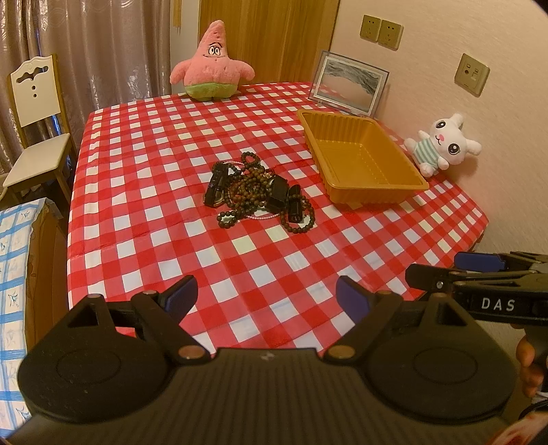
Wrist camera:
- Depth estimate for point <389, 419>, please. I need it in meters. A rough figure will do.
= 0.03
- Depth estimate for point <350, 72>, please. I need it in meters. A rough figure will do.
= 0.64
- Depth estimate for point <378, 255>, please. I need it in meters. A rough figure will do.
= 0.36
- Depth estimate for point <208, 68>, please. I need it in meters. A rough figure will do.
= 0.59
